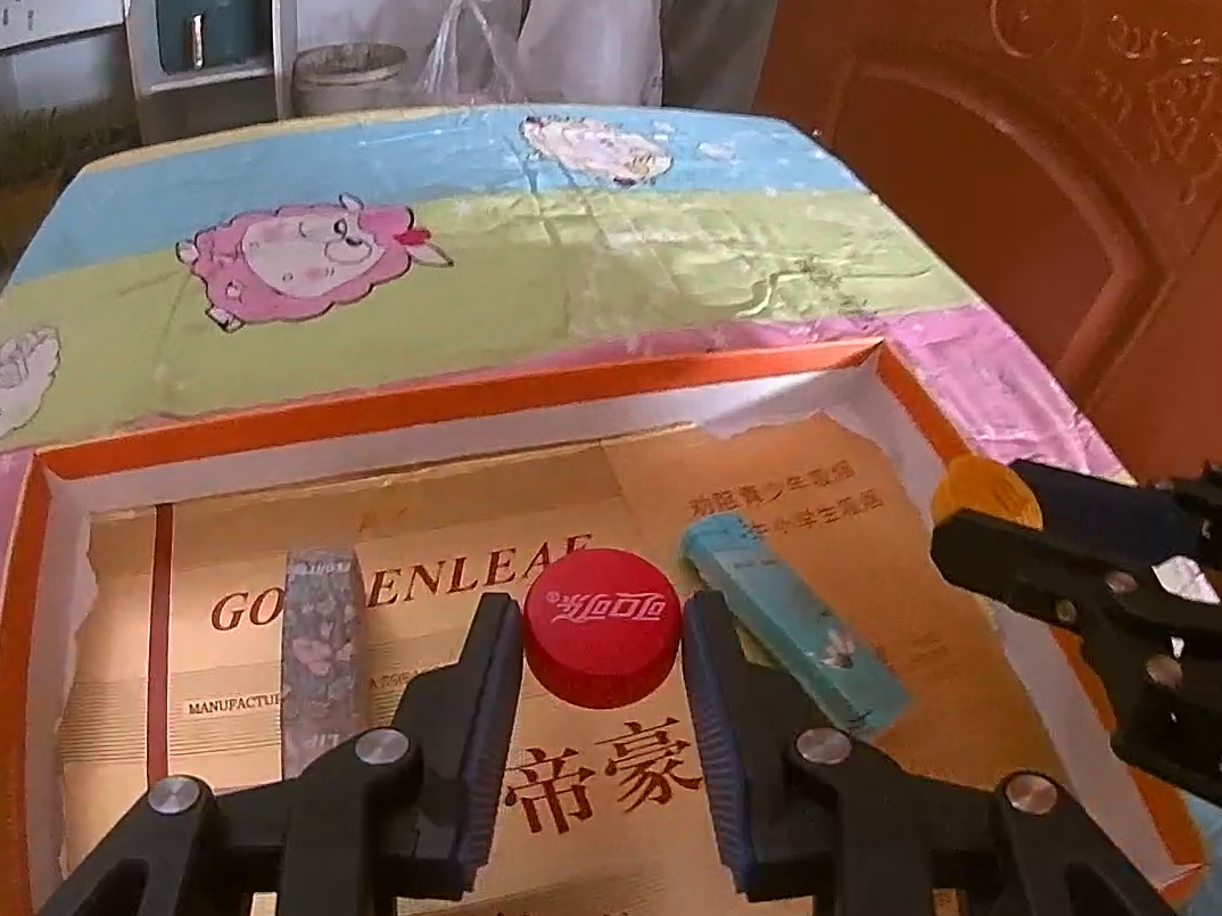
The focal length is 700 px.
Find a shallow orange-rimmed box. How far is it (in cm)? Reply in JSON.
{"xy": [855, 379], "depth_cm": 25.8}
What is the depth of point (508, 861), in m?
0.14
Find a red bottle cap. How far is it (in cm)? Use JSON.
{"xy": [602, 620], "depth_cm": 12.3}
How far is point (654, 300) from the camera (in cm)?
30.4
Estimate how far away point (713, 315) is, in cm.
30.4
